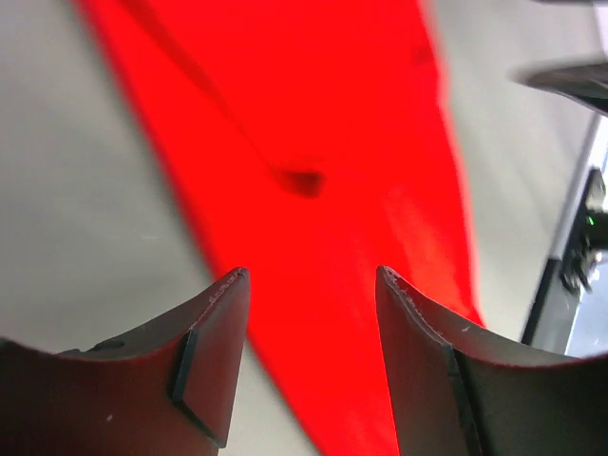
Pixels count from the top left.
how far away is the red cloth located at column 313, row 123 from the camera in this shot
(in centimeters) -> 21.0 cm
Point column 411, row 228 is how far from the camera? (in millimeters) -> 281 mm
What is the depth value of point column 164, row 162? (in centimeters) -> 16.2 cm
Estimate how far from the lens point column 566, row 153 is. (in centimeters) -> 50.0 cm
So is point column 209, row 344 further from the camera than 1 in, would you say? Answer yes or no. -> yes
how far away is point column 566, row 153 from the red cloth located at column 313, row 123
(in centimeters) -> 45.6 cm
